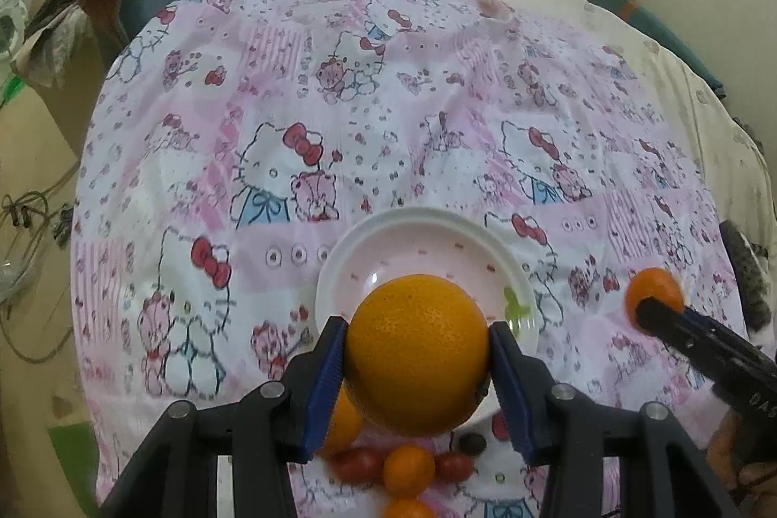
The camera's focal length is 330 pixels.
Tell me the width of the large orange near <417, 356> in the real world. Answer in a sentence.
In reality, the large orange near <417, 356> is 0.048 m wide.
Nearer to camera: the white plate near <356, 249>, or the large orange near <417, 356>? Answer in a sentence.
In the depth comparison of the white plate near <356, 249> and the large orange near <417, 356>, the closer one is the large orange.
